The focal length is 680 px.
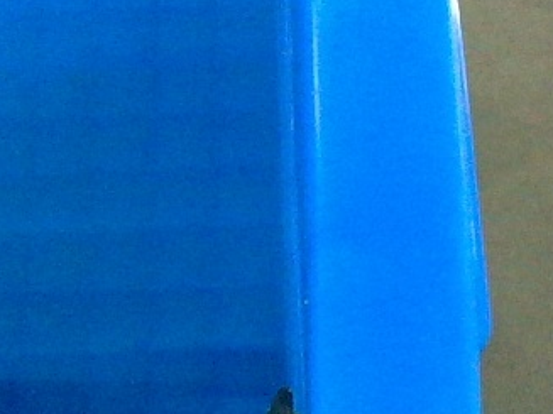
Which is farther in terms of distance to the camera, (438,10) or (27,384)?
(27,384)

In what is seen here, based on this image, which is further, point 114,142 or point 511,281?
point 511,281

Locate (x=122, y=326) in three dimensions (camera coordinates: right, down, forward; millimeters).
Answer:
(-51, 40, 226)

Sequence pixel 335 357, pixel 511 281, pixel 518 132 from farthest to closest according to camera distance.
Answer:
pixel 518 132, pixel 511 281, pixel 335 357

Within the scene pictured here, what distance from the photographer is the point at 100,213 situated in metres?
0.23

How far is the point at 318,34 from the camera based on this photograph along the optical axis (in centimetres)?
7.5

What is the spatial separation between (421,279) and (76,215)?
187mm

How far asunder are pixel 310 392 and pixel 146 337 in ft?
0.55

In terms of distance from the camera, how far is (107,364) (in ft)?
0.74

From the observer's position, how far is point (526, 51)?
822 millimetres

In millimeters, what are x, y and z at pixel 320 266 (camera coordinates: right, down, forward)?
(4, 6, 68)

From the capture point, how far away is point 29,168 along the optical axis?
23.9 cm

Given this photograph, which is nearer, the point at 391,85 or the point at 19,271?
the point at 391,85

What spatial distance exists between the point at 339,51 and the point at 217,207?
0.16 metres

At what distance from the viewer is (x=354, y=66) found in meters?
0.07

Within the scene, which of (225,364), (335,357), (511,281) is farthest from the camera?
(511,281)

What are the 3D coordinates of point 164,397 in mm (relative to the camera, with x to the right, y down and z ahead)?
(-37, 63, 222)

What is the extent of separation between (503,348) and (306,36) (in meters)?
0.43

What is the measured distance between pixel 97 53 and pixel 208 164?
2.30 inches

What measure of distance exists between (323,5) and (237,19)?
184 mm

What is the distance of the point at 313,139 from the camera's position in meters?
0.07

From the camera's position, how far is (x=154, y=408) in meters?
0.22

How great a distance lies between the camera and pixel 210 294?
22.6cm
